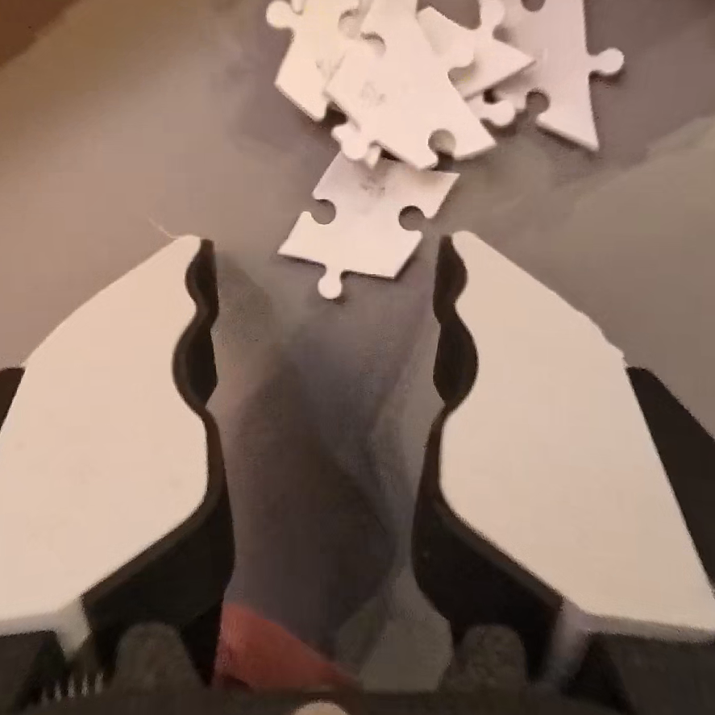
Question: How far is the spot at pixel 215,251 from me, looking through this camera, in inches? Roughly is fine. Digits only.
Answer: 6

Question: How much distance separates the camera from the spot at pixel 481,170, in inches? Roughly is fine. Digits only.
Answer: 6

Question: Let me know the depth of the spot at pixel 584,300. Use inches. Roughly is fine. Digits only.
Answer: 6

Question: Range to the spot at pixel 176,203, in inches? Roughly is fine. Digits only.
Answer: 6

